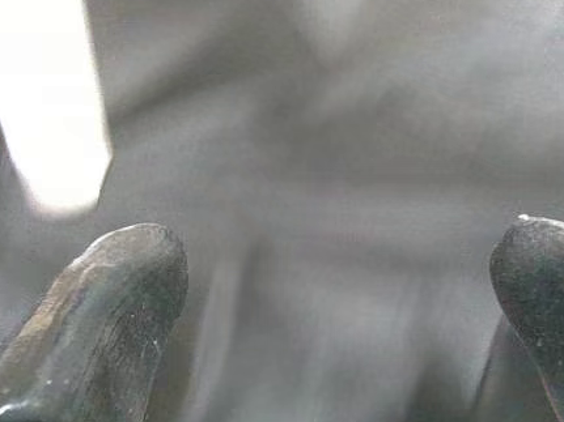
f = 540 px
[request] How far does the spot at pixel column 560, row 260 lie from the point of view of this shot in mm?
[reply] It's about 80 millimeters away.
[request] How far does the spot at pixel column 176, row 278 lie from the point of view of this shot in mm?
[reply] It's about 94 millimeters away.
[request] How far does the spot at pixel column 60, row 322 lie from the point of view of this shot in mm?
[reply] It's about 65 millimeters away.
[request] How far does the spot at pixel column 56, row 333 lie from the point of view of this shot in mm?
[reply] It's about 63 millimeters away.
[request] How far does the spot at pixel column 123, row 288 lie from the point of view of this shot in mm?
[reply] It's about 73 millimeters away.
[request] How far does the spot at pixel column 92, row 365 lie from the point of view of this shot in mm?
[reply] It's about 62 millimeters away.
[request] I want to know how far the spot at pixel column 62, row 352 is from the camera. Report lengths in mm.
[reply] Estimated at 61 millimeters.
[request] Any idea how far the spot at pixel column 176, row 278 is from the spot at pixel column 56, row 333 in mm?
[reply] roughly 32 millimeters
